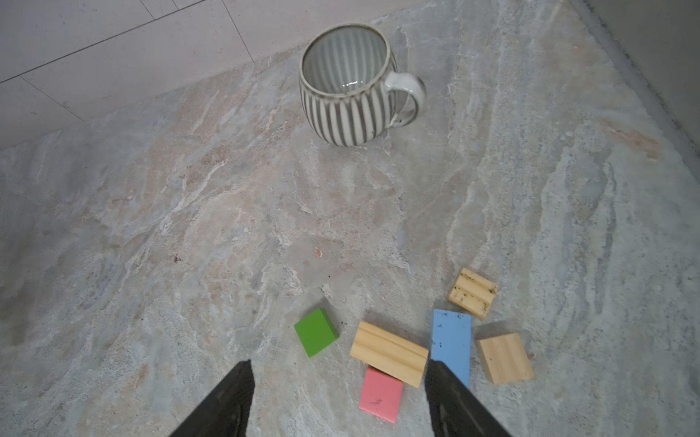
Please say whether the green block at pixel (x=316, y=332) appears left or right of the blue block at pixel (x=450, y=341) in the photo. Answer in JSON.
=> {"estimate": "left"}
To move the pink block at pixel (x=380, y=393) onto the spot where the green block at pixel (x=316, y=332) is, which way and how far in camera left/right, up/down and forward/back? Answer in inches. Count right and up and forward as positive. Answer in JSON.
=> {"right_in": -2.1, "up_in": 1.5, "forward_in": 0.9}
Can you say whether the gripper must move left to come in line with the striped mug, which is not moving? Answer in JSON.
=> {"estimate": false}
On which side of the long tan block at pixel (x=388, y=353) does the gripper appear in the picture, right or left? Answer in JSON.
=> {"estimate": "left"}
To get to the pink block at pixel (x=380, y=393), what vertical direction in the photo does the striped mug need to move in? Answer in JSON.
=> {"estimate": "down"}
which way does the blue block at pixel (x=450, y=341) move in the image to get to the striped mug, up or down? Answer in JSON.
=> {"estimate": "up"}
Would a 7.1 inches forward shift leave the gripper's fingertips beyond the long tan block at pixel (x=388, y=353)? Answer in JSON.
=> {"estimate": true}
